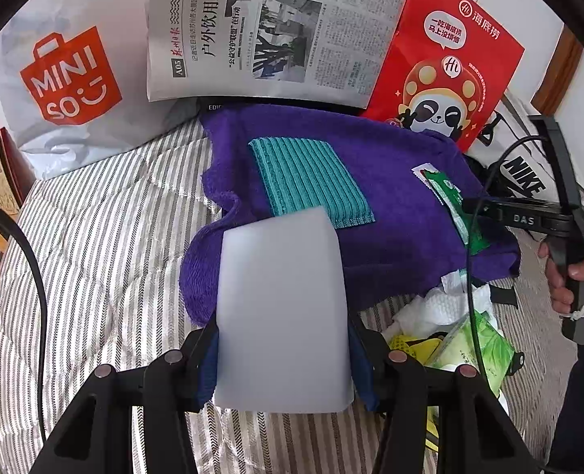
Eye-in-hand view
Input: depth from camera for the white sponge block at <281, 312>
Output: 95 millimeters.
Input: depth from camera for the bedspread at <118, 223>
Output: 179 millimeters.
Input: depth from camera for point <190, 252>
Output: 138 millimeters.
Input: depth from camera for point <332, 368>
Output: 83 millimeters.
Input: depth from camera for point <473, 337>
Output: 129 millimeters.
